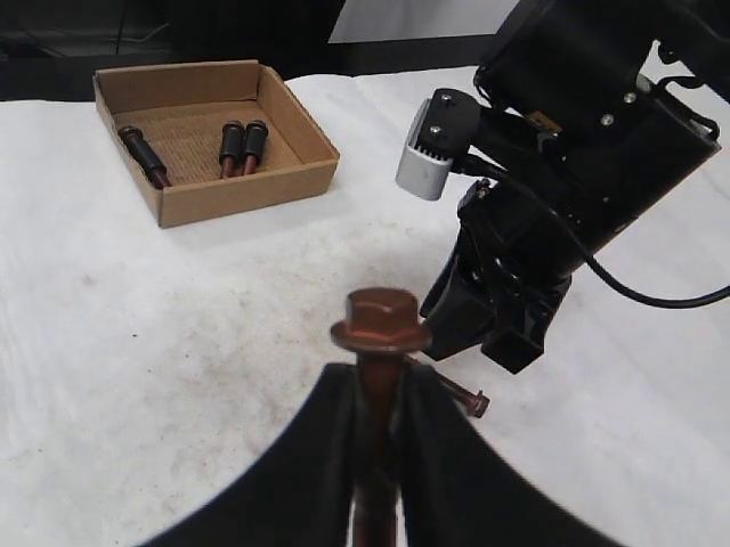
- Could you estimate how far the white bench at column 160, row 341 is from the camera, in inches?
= 14.4
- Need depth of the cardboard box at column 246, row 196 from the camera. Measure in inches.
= 17.7
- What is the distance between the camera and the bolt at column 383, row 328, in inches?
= 4.2
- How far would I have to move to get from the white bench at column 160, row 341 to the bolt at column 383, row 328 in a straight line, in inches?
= 11.6
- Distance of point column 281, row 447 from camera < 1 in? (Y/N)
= N
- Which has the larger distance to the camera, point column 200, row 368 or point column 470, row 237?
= point column 200, row 368
